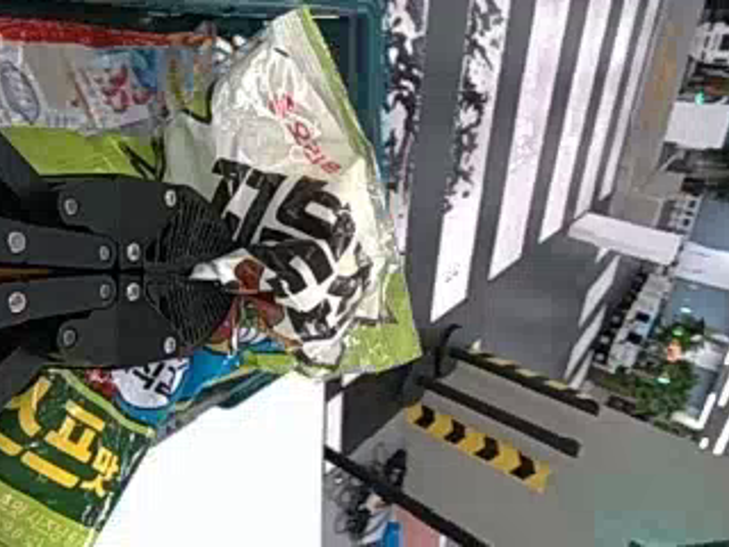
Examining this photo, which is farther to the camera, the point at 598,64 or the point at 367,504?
the point at 598,64

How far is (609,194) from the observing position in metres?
5.60

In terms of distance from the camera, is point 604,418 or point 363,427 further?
point 604,418

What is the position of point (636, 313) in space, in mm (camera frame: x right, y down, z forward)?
(5278, 773, 9318)

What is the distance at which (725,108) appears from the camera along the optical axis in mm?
6718

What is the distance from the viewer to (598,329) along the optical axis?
828.2cm

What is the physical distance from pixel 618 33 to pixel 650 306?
24.393 feet

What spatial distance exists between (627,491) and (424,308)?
1.30 metres

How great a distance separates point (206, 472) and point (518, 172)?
2886mm

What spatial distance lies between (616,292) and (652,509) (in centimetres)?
748.6

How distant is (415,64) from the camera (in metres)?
1.85

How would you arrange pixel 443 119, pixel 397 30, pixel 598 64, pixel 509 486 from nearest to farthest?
pixel 397 30, pixel 443 119, pixel 509 486, pixel 598 64

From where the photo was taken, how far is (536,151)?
3194 mm

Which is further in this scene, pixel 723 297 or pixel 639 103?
pixel 723 297

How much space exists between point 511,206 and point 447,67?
4.290 ft

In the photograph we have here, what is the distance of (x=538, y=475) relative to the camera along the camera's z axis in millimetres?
2330

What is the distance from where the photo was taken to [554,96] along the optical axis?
3.17m

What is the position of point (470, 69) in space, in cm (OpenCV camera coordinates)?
(47.7, -91.7, 218.8)

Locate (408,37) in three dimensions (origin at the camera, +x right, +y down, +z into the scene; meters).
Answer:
(0.161, -0.848, 1.758)

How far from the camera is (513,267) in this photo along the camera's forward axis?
11.554 ft

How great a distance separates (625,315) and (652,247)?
5.50 metres

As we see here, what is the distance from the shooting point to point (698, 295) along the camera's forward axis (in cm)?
1241.5

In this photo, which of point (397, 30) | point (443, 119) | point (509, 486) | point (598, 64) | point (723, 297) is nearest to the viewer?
point (397, 30)
